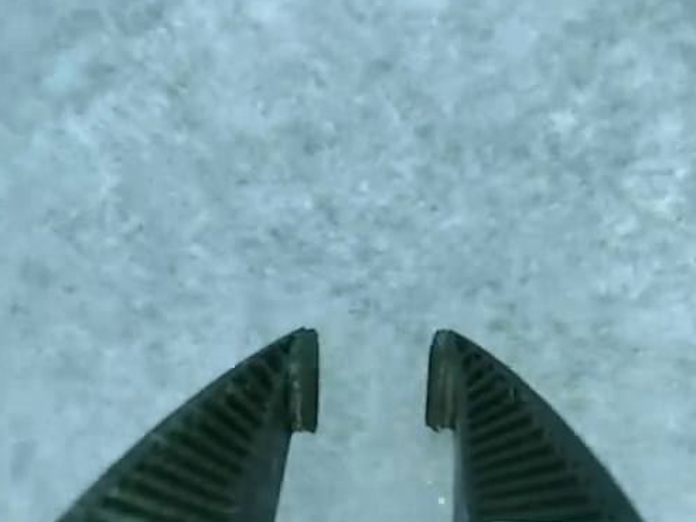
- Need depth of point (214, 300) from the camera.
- 13.8 centimetres
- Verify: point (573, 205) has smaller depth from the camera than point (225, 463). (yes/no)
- no
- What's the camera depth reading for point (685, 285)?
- 13.2 centimetres
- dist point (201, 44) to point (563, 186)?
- 7.3 centimetres
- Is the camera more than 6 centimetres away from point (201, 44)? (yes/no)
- yes
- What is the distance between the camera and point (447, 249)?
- 13.0 centimetres
